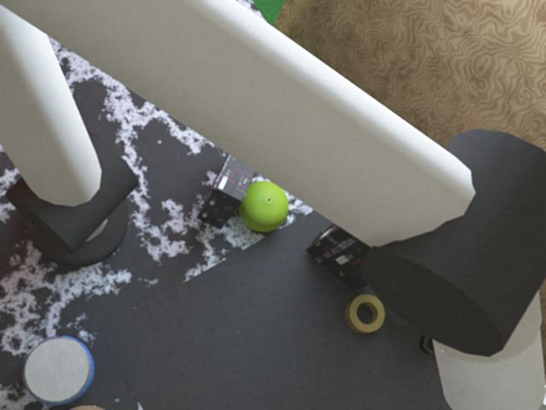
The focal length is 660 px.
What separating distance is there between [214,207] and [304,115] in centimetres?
49.7

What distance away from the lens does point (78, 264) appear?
838 mm

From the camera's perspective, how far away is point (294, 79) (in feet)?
1.176

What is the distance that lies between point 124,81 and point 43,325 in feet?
1.839

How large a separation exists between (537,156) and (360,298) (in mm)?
558

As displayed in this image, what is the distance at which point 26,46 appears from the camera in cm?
47.2

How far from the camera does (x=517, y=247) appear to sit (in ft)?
1.231

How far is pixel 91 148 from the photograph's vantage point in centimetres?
65.9

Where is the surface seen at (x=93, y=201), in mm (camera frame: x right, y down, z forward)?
(-193, -4, 705)

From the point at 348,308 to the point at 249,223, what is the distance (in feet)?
0.613

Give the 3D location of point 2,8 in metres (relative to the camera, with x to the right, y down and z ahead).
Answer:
(-0.177, -0.129, 0.429)

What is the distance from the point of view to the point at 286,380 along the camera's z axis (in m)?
0.892

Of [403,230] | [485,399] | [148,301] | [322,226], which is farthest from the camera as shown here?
[322,226]

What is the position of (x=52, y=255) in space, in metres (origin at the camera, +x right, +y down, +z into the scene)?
(-0.279, 0.064, 0.828)

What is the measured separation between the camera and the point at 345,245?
0.835 metres

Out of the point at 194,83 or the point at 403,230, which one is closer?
the point at 194,83

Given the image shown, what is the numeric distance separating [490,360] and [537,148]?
140 millimetres

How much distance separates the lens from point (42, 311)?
84.1 cm

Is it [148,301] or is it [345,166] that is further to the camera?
[148,301]

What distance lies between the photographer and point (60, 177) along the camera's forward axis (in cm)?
63.1

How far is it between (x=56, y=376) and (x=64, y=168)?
252 mm

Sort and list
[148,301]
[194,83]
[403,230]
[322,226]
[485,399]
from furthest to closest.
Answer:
1. [322,226]
2. [148,301]
3. [485,399]
4. [403,230]
5. [194,83]

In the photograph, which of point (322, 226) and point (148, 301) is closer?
point (148, 301)
